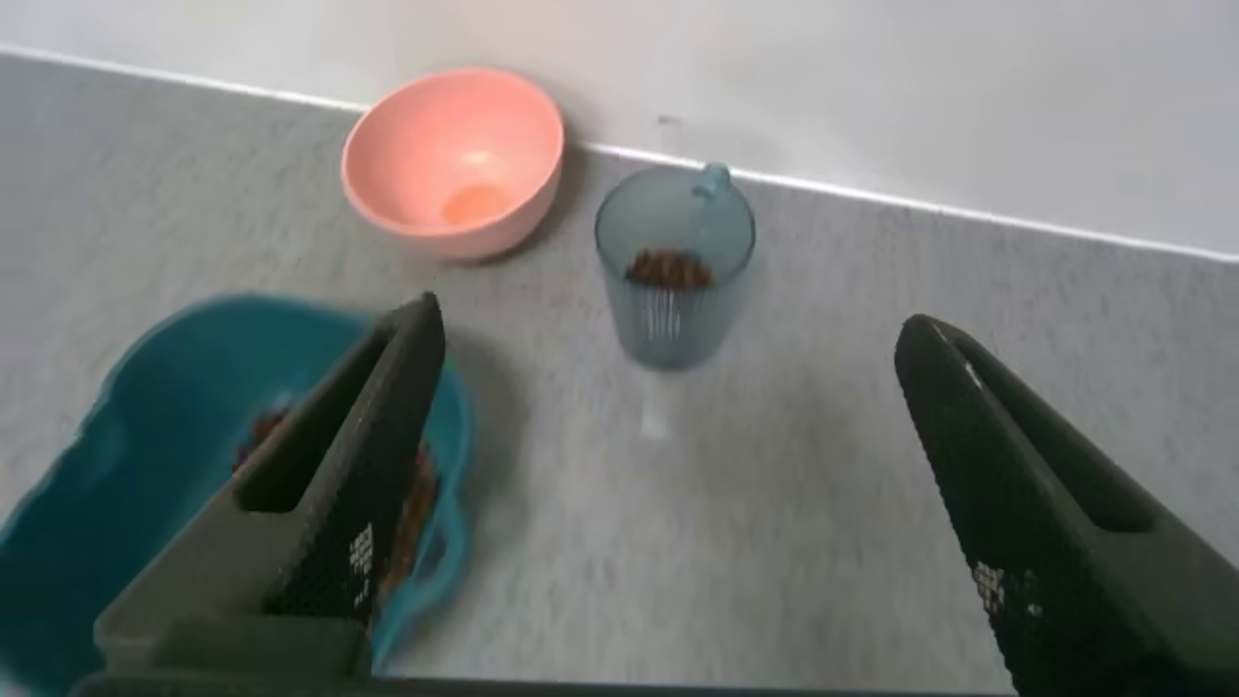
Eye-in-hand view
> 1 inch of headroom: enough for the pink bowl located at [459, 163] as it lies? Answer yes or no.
No.
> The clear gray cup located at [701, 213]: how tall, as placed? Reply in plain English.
The clear gray cup located at [701, 213] rises 3.9 inches from the counter.
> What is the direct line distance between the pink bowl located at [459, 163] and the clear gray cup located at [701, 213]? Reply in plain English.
The pink bowl located at [459, 163] and the clear gray cup located at [701, 213] are 8.3 inches apart.
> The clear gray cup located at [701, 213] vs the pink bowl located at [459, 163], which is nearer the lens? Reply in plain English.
Of the pink bowl located at [459, 163] and the clear gray cup located at [701, 213], the one nearer the lens is the clear gray cup.
